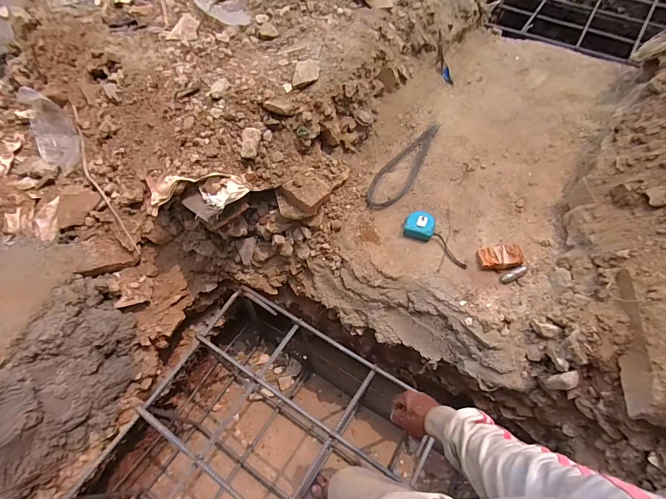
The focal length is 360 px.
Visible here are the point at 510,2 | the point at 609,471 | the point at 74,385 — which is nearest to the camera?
the point at 609,471

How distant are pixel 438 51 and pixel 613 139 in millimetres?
669

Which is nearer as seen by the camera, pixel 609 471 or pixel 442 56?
pixel 609 471

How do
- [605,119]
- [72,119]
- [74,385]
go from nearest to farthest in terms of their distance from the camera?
[74,385] < [72,119] < [605,119]

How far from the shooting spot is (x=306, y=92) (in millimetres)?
956

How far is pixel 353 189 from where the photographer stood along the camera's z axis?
1075mm

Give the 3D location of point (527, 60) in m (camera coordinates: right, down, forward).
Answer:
(0.804, -0.782, 1.498)

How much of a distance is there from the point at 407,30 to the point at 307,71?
0.55 meters

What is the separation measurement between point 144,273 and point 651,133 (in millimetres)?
1435

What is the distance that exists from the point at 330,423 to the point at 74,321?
951 millimetres

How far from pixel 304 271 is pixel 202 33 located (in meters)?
0.78

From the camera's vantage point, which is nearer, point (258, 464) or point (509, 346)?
point (509, 346)

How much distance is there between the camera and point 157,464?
1240 mm

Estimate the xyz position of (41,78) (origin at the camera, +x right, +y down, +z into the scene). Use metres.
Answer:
(-0.942, -0.553, 1.150)

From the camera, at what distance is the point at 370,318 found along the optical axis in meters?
1.02

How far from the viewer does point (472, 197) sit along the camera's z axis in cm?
108.3

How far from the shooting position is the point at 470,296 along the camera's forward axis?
3.038ft

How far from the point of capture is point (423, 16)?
50.61 inches

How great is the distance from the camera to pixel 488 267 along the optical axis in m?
0.95

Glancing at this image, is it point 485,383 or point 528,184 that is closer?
point 485,383

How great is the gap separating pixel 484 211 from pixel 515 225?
0.09 m

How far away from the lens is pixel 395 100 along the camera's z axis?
1257 mm

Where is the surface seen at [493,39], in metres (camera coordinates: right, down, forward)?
(0.717, -0.941, 1.614)
